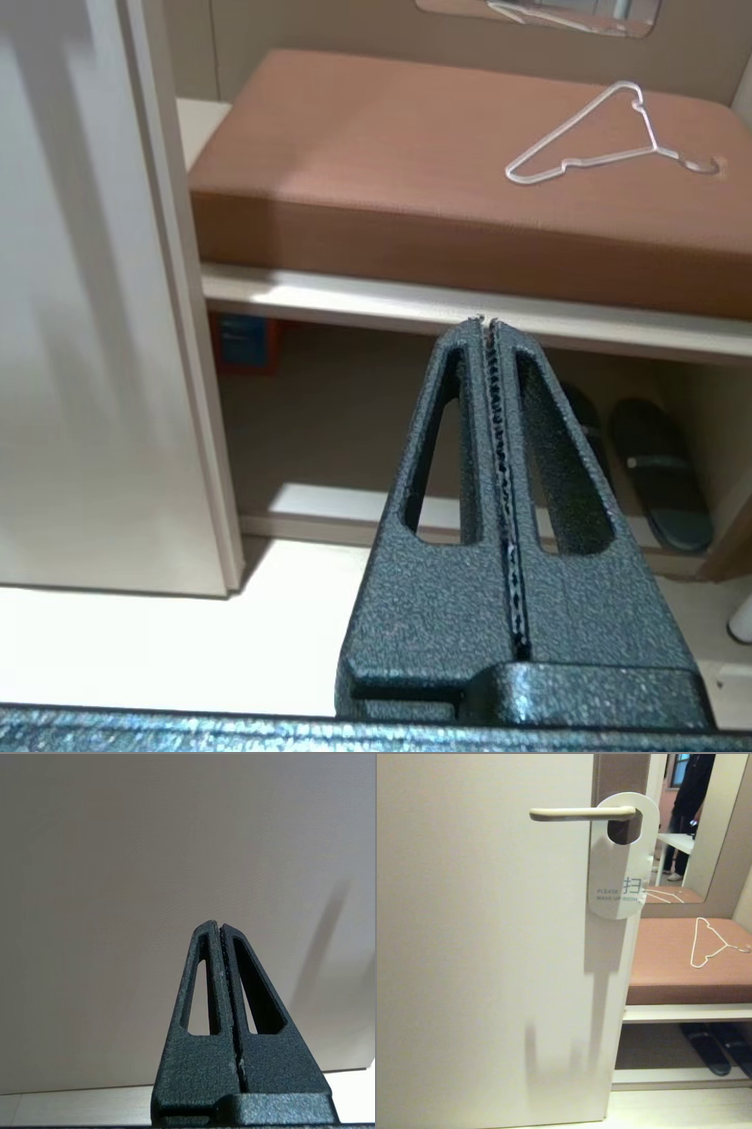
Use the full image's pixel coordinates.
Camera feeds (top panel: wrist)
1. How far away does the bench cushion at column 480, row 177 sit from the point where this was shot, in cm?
It's roughly 71.2 cm from the lens.
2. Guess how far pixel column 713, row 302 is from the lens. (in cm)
Around 68.8 cm.
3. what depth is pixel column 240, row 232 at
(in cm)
69.9 cm or so.
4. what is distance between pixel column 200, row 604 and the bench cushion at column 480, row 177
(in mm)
637 mm
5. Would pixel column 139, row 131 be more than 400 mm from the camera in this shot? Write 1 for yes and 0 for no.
1
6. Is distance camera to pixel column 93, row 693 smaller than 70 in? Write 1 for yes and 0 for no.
1
